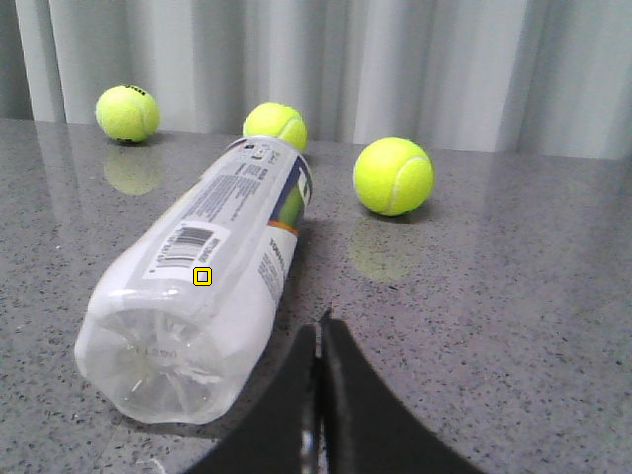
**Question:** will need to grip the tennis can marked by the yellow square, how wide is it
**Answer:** About 0.067 m.

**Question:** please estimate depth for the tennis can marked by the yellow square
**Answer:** About 0.183 m.

